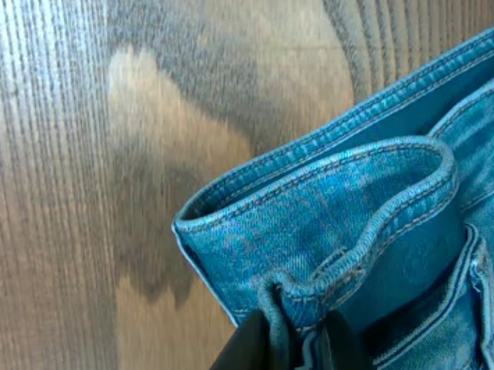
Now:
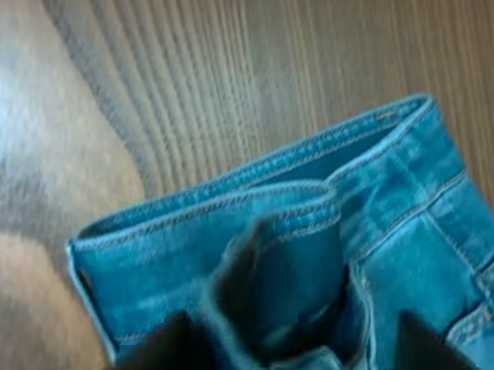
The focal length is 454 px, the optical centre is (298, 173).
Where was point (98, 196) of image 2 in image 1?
[307, 96]
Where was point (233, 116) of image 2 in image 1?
[457, 31]
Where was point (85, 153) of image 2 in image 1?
[302, 49]
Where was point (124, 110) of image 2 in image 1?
[348, 8]
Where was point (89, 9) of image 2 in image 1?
out of view
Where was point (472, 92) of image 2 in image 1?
out of view
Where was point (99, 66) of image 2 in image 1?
out of view
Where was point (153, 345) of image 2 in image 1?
on the gripper
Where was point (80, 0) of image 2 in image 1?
out of view
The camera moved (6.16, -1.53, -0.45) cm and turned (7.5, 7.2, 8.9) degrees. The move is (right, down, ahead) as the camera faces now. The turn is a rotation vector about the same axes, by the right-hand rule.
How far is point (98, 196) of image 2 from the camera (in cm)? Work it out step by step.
Match in image 1: (307, 96)
Lens distortion: small
Without the rotation = (307, 96) rotated by (-7.5, -7.2, -8.9) degrees = (243, 160)
Parallax in x = 243 - 98 = 145 px
Pixels from centre = 243 - 298 = -55 px
Depth = (focal length * move right - pixels from centre * move ahead) / parallax = (454 * 6.16 - (-55) * (-0.45)) / 145 = (2796.64 - 24.75) / 145 = 2771.89 / 145 = 19.1 cm
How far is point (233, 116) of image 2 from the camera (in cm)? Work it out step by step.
Match in image 1: (457, 31)
Lens distortion: small
Without the rotation = (457, 31) rotated by (-7.5, -7.2, -8.9) degrees = (374, 80)
Parallax in x = 374 - 233 = 141 px
Pixels from centre = 374 - 298 = 76 px
Depth = (focal length * move right - pixels from centre * move ahead) / parallax = (454 * 6.16 - 76 * (-0.45)) / 141 = (2796.64 - (-34.2)) / 141 = 2830.84 / 141 = 20.1 cm
